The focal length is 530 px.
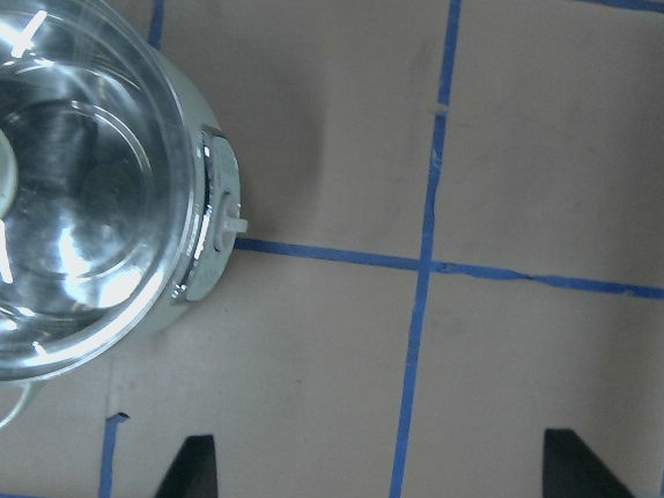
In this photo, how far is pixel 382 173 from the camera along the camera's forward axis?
44.4cm

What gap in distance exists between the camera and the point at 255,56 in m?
0.438

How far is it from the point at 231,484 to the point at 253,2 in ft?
1.316

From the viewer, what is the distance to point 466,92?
441mm

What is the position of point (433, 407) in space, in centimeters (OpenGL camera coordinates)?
(8.6, -13.4, -45.3)

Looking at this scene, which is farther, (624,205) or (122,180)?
(624,205)

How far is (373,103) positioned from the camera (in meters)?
0.441

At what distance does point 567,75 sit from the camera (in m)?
0.441

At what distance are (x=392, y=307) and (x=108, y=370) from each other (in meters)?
0.243

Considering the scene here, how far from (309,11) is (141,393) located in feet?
1.134

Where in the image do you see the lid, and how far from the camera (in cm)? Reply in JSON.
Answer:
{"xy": [79, 239], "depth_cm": 40.0}

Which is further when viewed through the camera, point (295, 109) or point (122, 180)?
point (295, 109)

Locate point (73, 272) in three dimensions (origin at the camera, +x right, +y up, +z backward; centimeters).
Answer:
(-18.9, -1.7, -39.4)

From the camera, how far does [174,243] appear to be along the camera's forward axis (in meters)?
0.315

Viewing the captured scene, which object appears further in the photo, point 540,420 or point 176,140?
point 540,420

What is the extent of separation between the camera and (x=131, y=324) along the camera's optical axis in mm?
311

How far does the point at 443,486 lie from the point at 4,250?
0.396 metres

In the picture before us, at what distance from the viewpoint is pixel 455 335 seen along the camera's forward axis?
45.0 cm
